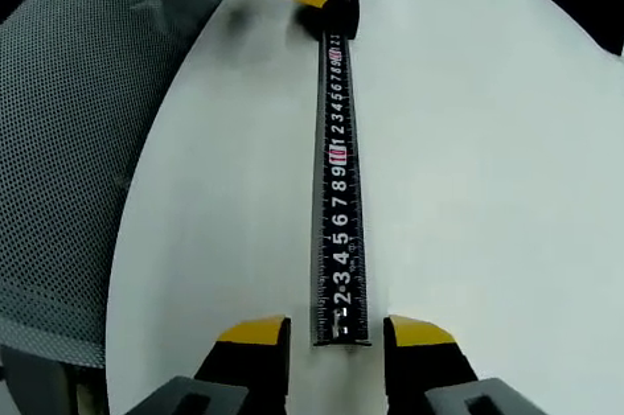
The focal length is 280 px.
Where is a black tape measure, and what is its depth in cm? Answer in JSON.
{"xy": [339, 311], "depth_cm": 12.2}
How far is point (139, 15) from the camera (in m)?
0.204
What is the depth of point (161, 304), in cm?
13.7
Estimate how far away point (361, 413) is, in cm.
10.7
